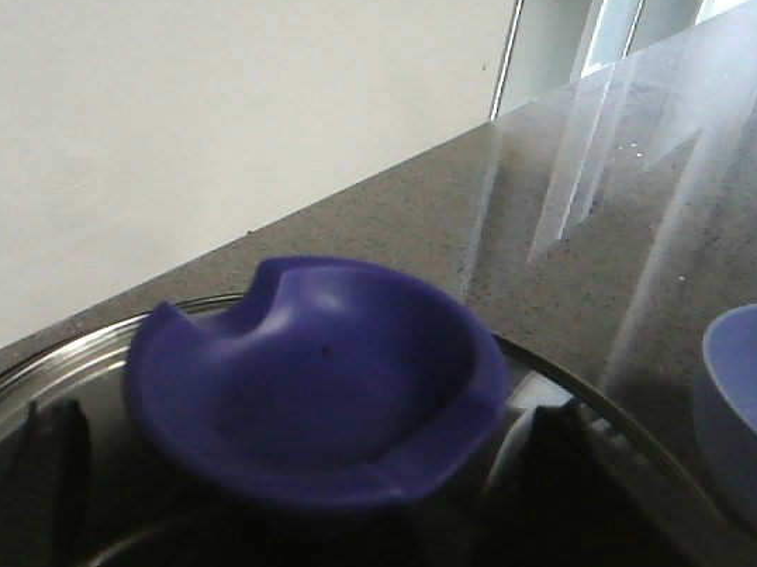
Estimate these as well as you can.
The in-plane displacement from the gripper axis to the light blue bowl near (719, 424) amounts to 18 cm right and 10 cm down.
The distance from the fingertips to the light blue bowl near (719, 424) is 26 cm.
